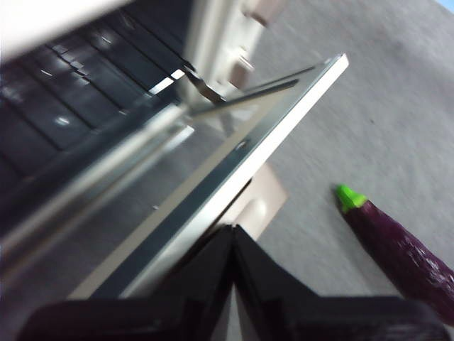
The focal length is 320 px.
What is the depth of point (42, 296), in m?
0.24
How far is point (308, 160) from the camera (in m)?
0.37
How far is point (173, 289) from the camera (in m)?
0.08
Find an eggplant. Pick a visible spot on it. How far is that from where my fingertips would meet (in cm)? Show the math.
Where the fingertips would meet: pixel (234, 248), depth ≈ 12.3 cm
Eggplant: pixel (420, 275), depth ≈ 29.9 cm
Ahead = object depth - fingertip depth = 29.9 - 12.3 = 17.6 cm
Right of the fingertips ≈ 17.2 cm
Down from the fingertips ≈ 6.7 cm
Straight-line distance = sqrt(ahead^2 + right^2 + down^2) = sqrt(17.6^2 + 17.2^2 + 6.7^2) = 25.5 cm
